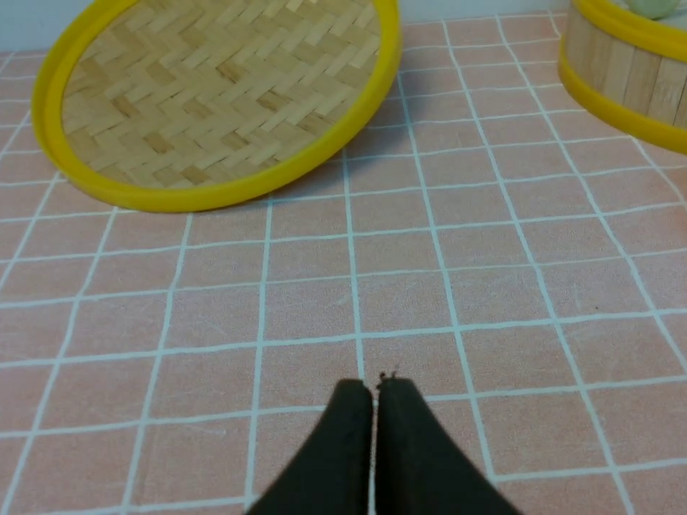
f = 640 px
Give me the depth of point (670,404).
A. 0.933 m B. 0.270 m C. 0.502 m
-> B
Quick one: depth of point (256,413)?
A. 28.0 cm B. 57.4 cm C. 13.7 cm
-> A
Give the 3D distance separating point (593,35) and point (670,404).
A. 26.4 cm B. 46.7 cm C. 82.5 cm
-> A
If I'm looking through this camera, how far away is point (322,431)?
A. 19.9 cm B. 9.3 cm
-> B
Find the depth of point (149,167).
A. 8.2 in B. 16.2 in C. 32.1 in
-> B
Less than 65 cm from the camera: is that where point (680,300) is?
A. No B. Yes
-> B
